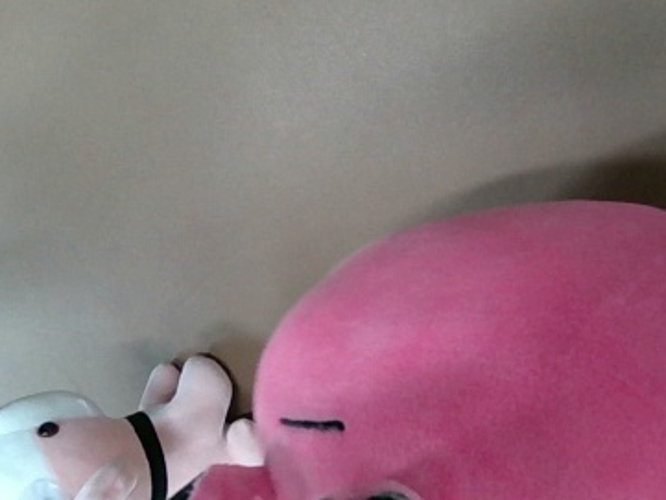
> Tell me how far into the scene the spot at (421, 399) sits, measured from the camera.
About 17.7 centimetres.
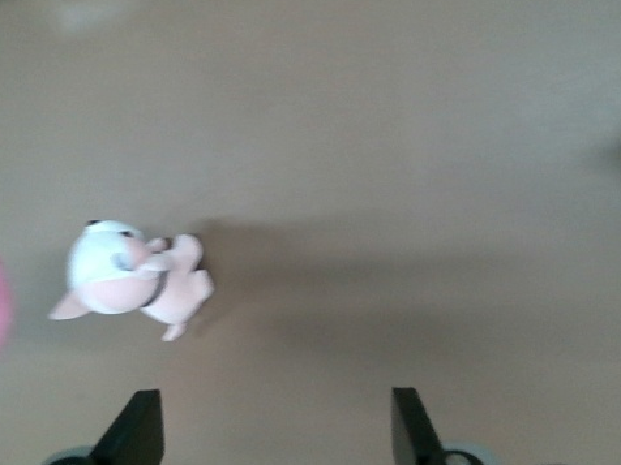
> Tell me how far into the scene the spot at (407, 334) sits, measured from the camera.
About 61.2 centimetres.
